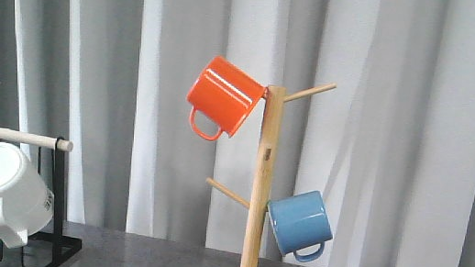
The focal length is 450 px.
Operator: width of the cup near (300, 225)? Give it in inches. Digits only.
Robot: 2.6
